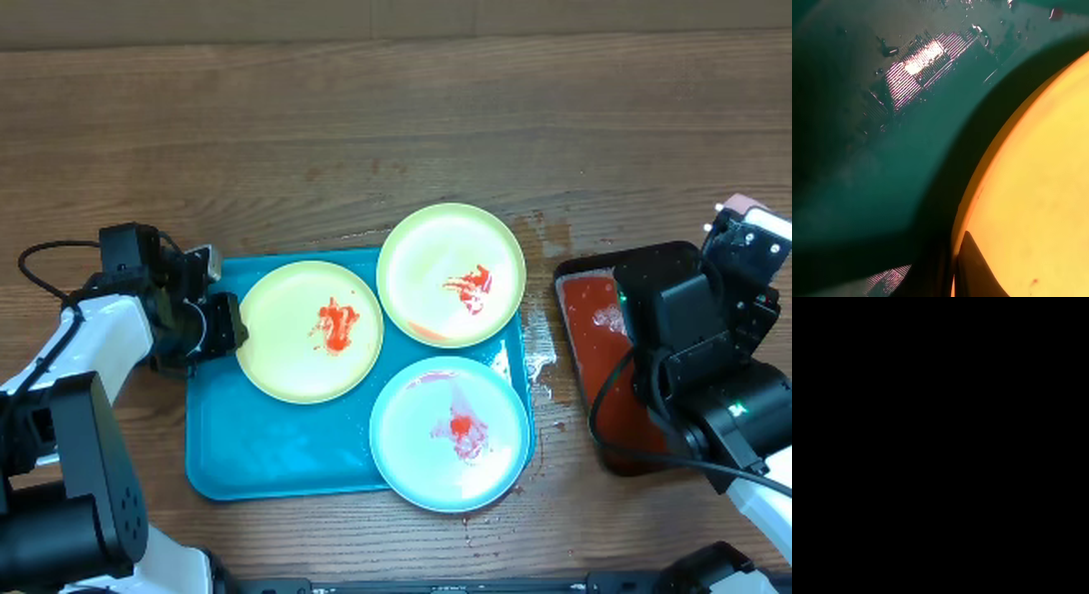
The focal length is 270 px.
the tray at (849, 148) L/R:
left
